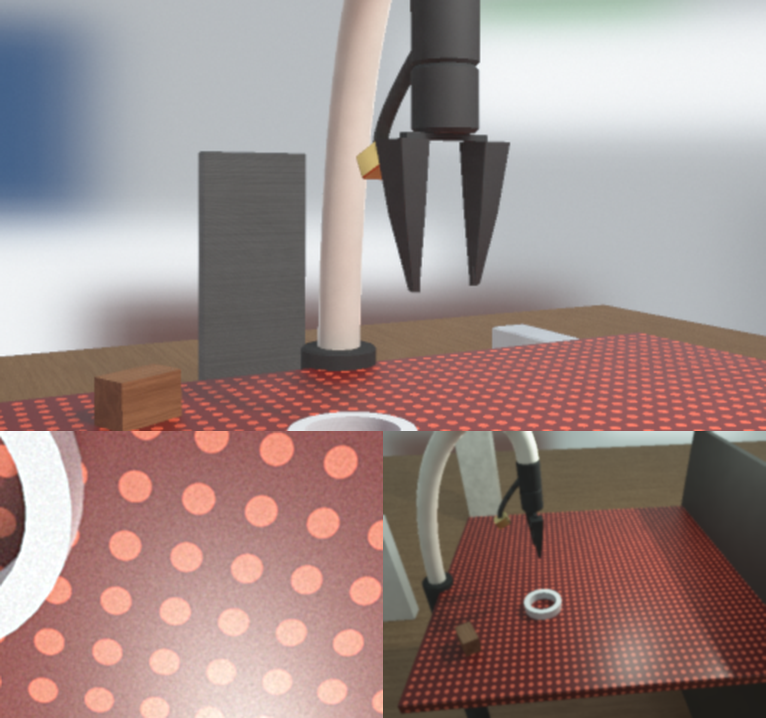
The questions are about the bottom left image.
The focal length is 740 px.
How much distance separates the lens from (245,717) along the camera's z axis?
26.5cm

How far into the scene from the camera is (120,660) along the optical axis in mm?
257

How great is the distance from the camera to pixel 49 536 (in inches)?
8.39

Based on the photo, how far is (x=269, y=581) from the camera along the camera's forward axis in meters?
0.244

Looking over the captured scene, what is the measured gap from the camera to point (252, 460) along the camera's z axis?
228 mm

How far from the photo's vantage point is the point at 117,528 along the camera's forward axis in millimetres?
237

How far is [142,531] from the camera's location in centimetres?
23.8
